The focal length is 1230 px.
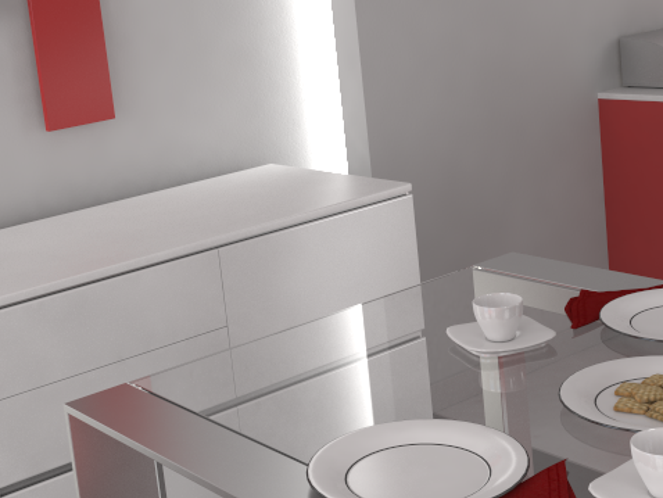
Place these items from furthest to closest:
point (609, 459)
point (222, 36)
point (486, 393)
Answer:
1. point (222, 36)
2. point (486, 393)
3. point (609, 459)

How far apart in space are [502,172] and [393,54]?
24.3 inches

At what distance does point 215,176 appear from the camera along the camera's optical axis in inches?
141

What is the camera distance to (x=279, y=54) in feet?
12.0

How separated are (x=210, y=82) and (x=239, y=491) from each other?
7.93 feet

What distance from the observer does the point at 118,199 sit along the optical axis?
339cm

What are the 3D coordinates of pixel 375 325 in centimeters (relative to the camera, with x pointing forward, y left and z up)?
(169, -6, -10)

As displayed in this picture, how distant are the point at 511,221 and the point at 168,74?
1301mm

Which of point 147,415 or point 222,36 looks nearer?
point 147,415

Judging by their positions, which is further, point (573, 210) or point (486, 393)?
point (573, 210)

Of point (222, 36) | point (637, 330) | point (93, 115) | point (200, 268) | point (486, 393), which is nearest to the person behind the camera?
point (486, 393)

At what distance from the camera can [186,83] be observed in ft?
11.4

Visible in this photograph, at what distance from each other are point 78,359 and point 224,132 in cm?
115

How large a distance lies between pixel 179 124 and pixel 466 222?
3.36 feet

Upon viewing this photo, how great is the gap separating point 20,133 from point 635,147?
83.3 inches

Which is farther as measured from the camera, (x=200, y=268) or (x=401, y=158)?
(x=401, y=158)

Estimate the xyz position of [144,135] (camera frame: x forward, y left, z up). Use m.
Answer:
(3.42, 0.52, 0.32)

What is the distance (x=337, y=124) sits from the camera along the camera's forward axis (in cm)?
385

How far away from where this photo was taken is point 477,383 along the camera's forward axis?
4.78 ft

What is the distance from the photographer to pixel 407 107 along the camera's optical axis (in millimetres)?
3739

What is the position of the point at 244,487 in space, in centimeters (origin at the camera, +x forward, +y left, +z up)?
(124, 9, -24)

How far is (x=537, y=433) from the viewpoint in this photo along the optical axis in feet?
4.29

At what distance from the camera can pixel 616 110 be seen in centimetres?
424
